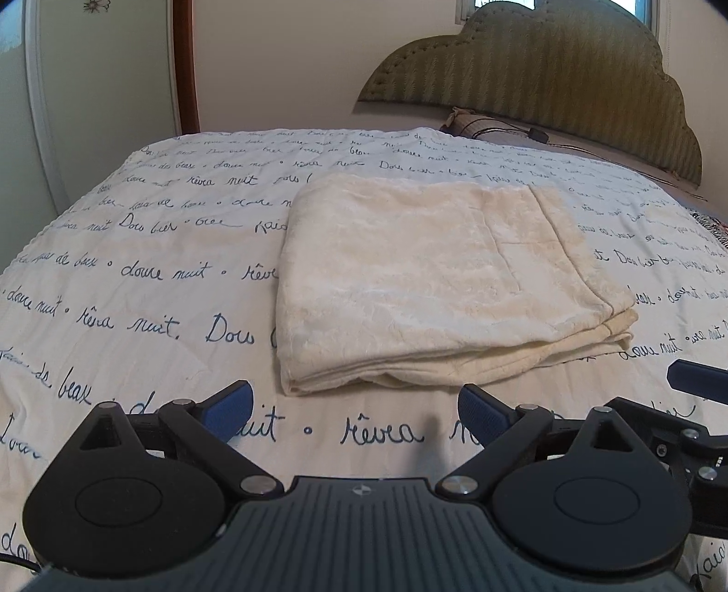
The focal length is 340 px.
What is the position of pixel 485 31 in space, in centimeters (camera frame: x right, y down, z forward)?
(50.2, -109.7, 103.9)

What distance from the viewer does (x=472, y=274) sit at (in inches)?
9.64

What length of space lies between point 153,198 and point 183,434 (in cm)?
40.8

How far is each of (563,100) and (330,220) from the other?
1562 millimetres

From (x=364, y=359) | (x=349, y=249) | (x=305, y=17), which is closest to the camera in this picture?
(x=364, y=359)

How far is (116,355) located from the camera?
191 millimetres

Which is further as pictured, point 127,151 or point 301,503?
point 127,151

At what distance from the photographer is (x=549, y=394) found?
19.4 cm

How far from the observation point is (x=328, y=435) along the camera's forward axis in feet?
0.56

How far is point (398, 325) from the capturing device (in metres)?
0.18

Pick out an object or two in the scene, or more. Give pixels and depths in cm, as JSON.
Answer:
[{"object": "cream pants", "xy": [425, 277], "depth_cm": 24.0}, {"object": "green padded headboard", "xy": [549, 88], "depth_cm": 116.4}]

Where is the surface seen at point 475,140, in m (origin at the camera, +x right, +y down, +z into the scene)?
(0.249, -0.348, 0.685)

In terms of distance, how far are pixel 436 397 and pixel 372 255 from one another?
0.370 feet

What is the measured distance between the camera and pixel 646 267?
1.065 ft

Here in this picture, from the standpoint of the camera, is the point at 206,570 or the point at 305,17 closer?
the point at 206,570

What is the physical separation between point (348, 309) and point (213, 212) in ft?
0.76

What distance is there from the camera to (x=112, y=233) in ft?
0.98

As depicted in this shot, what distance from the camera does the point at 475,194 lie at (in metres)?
0.33
